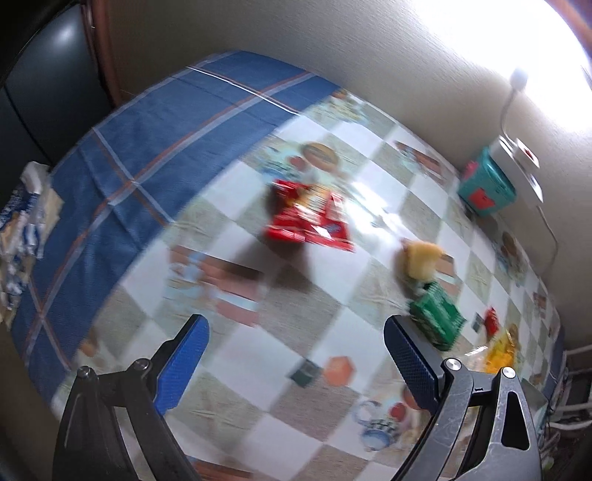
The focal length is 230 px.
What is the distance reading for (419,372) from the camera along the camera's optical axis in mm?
71

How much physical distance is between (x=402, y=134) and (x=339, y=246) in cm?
27.1

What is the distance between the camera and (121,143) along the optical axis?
0.732ft

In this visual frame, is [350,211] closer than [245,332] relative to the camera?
No

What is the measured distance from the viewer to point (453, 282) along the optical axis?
236 millimetres

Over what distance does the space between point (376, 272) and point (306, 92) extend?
0.305 meters

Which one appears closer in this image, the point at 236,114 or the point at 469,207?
the point at 236,114

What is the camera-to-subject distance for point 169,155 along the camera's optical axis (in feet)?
0.746

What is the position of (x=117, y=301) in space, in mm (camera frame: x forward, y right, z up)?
(167, -171, -46)

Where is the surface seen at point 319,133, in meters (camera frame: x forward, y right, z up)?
(0.275, 0.033, 0.163)

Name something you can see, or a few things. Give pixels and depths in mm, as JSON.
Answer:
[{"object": "red snack bag", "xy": [306, 218], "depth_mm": 183}, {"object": "chequered tablecloth", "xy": [333, 407], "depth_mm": 172}, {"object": "pale bun", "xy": [422, 261], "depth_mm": 205}, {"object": "green packet", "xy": [437, 318], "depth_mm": 191}]

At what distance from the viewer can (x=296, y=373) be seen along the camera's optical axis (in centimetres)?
17.8

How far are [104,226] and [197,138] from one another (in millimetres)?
155

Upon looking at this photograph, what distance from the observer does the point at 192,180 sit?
0.221 metres

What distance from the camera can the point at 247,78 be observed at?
0.304 metres

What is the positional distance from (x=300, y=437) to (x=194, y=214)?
23.7 centimetres

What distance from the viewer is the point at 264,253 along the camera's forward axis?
209 millimetres

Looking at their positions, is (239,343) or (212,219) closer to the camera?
(239,343)
